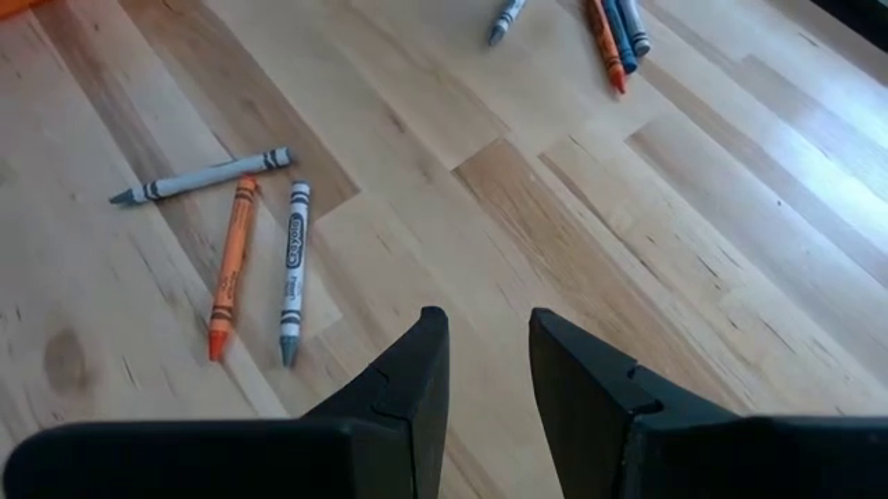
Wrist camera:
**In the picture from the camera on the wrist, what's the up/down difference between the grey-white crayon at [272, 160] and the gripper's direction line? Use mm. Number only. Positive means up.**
18

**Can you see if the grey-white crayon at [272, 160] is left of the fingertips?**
Yes

